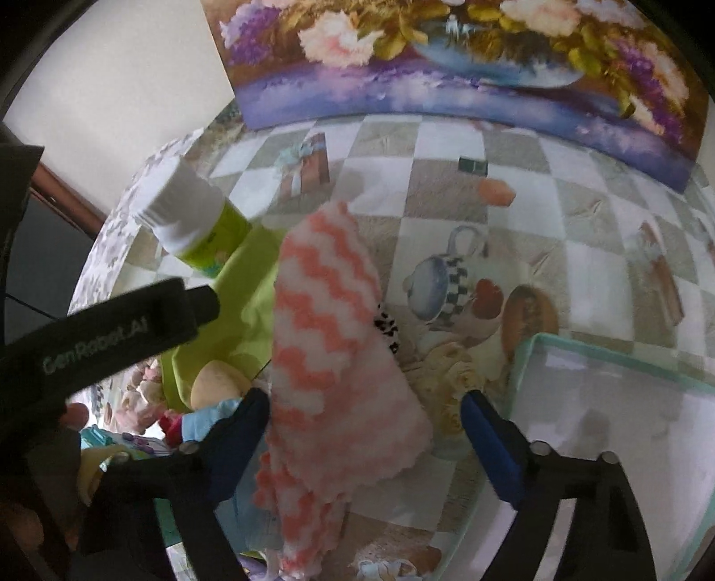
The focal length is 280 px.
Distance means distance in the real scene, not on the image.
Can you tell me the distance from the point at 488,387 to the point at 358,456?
0.271 ft

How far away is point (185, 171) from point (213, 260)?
0.225 feet

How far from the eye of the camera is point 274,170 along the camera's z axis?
0.24 meters

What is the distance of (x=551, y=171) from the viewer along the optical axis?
0.17 metres

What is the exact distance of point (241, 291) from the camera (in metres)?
0.18

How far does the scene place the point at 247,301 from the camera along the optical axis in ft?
0.61

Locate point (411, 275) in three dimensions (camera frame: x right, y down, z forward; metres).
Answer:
(0.032, -0.025, 0.173)

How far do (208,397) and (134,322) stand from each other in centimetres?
11.4

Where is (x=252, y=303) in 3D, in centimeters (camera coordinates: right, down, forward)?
(-7.9, -0.8, 18.8)

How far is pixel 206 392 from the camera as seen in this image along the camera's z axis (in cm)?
16.3

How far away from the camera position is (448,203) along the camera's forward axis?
7.25 inches

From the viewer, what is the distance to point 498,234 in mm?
167

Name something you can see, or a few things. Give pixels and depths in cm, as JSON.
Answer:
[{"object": "teal-rimmed pale box", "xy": [527, 357], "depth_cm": 11.1}, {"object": "pink-and-white zigzag towel", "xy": [330, 357], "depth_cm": 9.7}]

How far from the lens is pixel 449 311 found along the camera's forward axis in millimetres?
160

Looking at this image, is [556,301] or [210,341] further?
[210,341]

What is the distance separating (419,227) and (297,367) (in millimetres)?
136

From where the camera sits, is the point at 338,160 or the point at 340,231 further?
the point at 338,160
